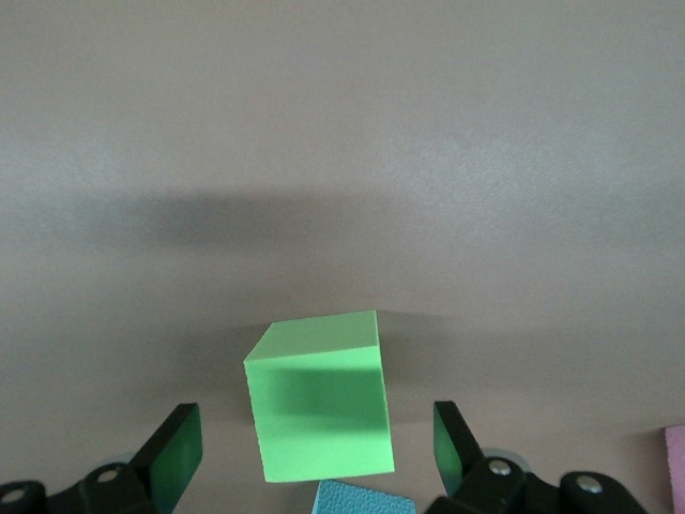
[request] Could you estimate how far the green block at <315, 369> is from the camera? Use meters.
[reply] 0.178 m.
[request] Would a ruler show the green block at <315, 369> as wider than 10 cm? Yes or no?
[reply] No.
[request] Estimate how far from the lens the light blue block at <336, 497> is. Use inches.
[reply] 9.4 in.
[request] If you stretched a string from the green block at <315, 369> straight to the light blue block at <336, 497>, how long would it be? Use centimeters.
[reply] 10.9 cm.
